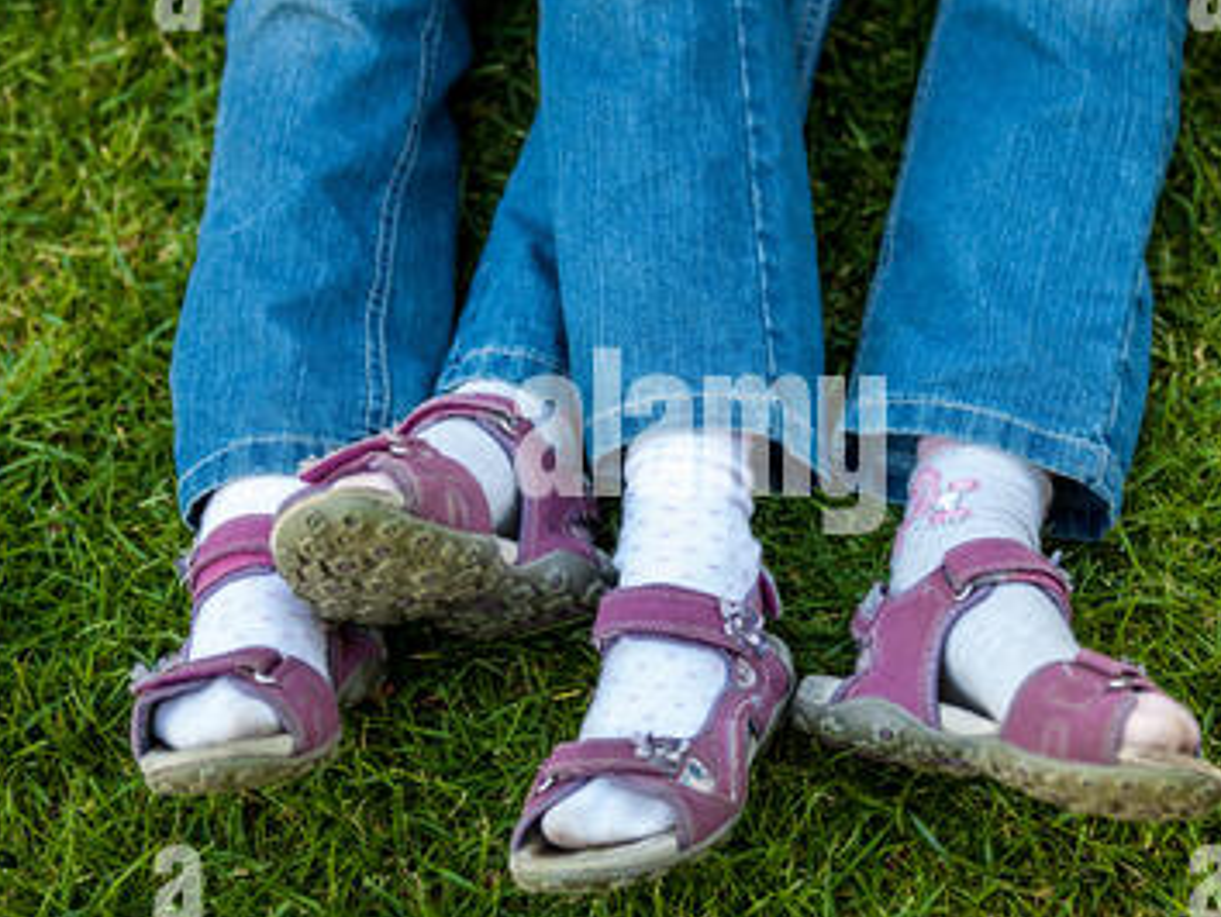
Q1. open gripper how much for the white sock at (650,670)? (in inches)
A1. 2.3 inches

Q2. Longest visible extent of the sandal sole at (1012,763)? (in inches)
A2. 6.9 inches

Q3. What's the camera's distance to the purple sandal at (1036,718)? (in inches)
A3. 35.1 inches

